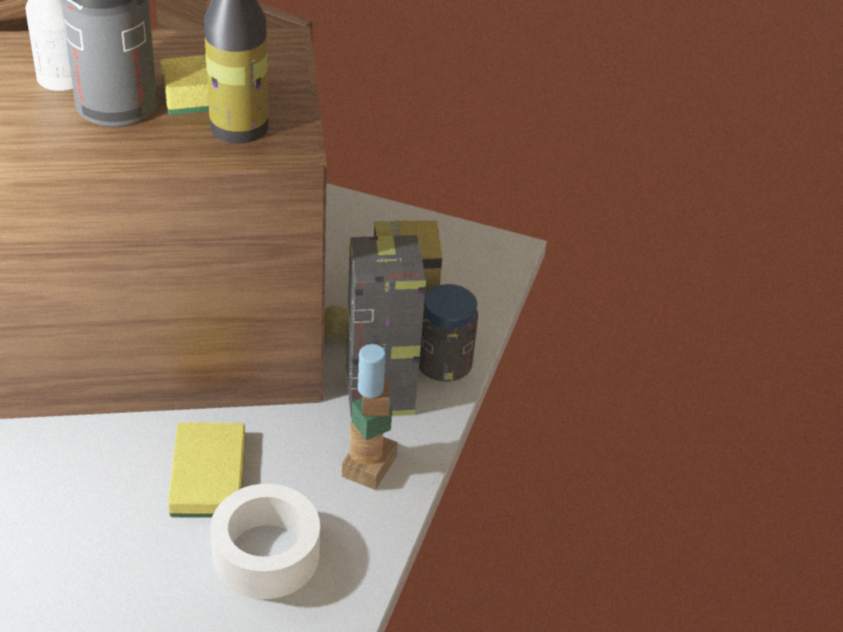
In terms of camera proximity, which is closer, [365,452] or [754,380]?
[365,452]

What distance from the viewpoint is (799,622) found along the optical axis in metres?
2.31

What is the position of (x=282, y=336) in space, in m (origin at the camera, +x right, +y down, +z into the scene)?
(-0.151, 0.022, 1.497)

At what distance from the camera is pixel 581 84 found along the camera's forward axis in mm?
3445

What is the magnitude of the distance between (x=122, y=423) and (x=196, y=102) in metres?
0.38

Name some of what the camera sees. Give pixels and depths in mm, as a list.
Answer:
- sponge [205, 467]: 1467 mm

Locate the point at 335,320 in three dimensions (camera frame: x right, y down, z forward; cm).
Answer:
(-10.2, 0.5, 162.5)

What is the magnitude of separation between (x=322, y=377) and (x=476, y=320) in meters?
0.19

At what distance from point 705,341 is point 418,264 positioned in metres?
1.48

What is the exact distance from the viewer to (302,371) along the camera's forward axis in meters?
1.54

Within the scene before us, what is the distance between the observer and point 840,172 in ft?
10.64

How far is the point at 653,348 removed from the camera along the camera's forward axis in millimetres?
2772

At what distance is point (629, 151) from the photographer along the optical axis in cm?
325.3

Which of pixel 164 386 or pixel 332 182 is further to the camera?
pixel 332 182

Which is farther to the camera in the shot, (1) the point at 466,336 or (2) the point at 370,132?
(2) the point at 370,132

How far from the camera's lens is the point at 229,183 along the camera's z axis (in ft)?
4.41

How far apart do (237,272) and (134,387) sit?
0.20m

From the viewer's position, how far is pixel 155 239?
1.38 m
